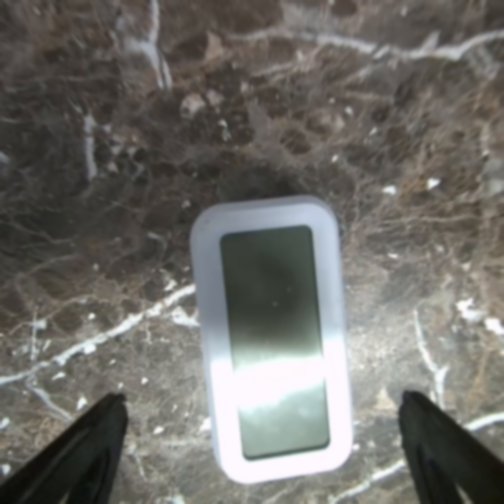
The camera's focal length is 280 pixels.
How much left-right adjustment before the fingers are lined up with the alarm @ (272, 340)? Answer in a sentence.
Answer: The side offset from the fingertips to the alarm @ (272, 340) works out to 0.3 inches right.
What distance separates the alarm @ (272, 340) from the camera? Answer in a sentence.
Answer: From where the picture was taken, the alarm @ (272, 340) is about 5.6 inches away.
